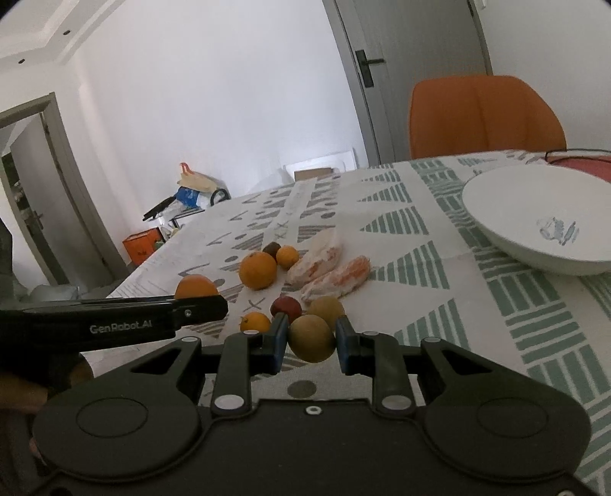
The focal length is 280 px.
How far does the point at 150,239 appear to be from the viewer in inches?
83.64

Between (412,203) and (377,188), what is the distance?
0.281 feet

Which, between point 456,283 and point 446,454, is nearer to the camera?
point 446,454

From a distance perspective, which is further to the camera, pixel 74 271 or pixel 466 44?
pixel 74 271

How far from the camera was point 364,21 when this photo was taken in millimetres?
1210

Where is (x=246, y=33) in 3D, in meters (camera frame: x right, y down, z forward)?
(-0.427, -1.373, 1.353)

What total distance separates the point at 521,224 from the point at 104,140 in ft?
9.397

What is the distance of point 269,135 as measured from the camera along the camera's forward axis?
1.712m

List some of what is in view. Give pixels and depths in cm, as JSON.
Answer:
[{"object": "white bowl", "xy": [508, 208], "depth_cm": 25.2}, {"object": "yellow-green round fruit", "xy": [311, 338], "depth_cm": 11.7}, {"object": "small mandarin", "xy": [254, 322], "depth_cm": 21.3}]

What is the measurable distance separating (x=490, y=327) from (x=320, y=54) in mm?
1720

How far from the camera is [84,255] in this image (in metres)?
2.135

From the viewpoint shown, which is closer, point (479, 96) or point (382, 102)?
point (479, 96)

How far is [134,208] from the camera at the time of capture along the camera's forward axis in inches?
87.59

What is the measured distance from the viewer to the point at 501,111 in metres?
0.597

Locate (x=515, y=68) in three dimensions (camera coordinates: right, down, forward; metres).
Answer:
(1.002, -0.916, 0.925)

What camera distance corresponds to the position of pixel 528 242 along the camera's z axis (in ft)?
0.683

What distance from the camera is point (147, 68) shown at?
1.537m

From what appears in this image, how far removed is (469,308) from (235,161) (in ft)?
6.277
